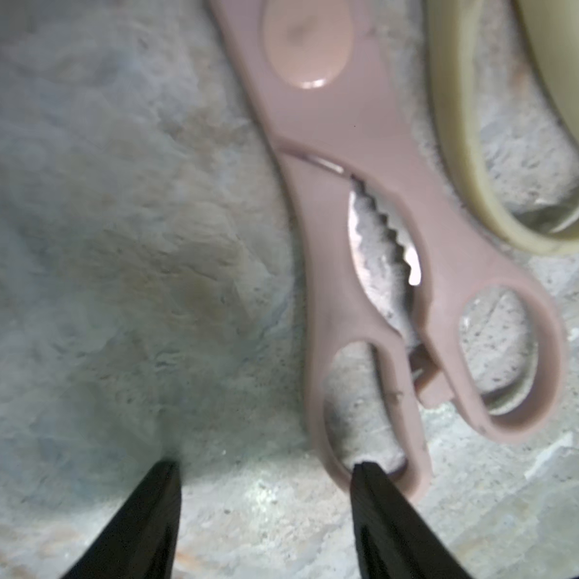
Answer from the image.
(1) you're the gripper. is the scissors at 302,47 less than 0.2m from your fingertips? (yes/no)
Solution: Yes
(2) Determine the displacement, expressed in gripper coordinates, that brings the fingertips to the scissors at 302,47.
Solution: Right: 0.007m, up: 0.100m and forward: 0.012m
